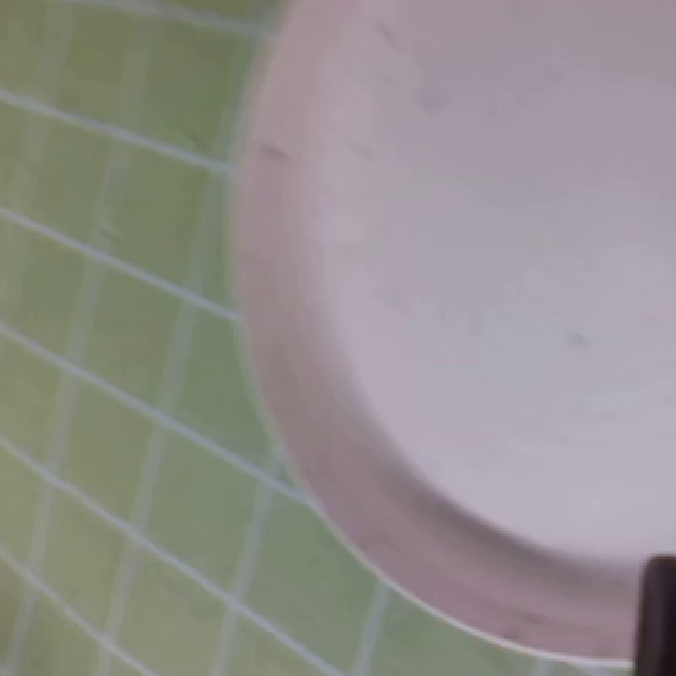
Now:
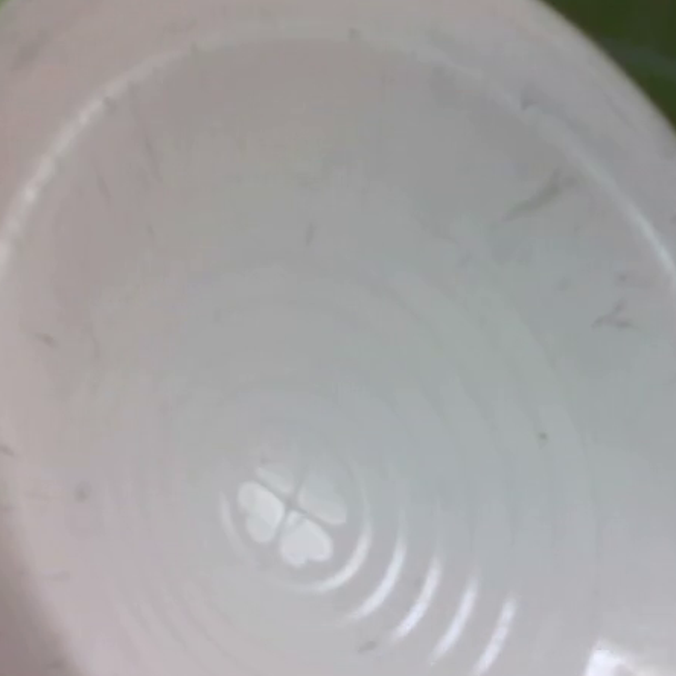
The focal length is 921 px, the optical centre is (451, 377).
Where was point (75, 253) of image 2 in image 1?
out of view
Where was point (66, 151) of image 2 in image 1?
out of view
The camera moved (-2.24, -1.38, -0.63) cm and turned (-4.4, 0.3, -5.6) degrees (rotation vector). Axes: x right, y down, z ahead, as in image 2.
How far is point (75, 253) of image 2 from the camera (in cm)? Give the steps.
Match in image 1: out of view, so can't triangulate
Depth by eye ≈ 17.7 cm
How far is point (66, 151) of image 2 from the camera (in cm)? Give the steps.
Match in image 1: out of view, so can't triangulate
Depth by eye ≈ 17.2 cm
